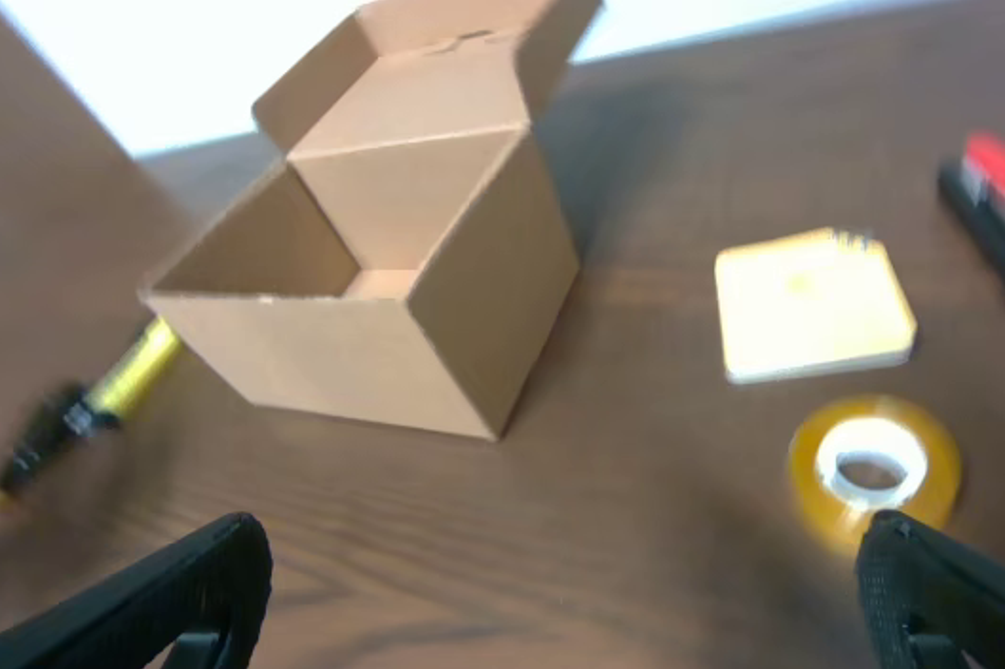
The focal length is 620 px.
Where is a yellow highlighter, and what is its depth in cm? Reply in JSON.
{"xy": [80, 411], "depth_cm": 43.7}
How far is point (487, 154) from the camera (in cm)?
34.6
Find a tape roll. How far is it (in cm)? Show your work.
Pixel: (871, 430)
Edge pixels: (796, 493), (952, 444)
Size in pixels = √((952 − 796)² + (493 − 444)²) = 164 px
Physical size ≈ 5.7 cm
Depth = focal length × physical size / size in pixels = 620 × 5.7 / 164 = 21.5 cm
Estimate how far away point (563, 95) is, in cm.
56.6
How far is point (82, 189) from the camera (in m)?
0.885
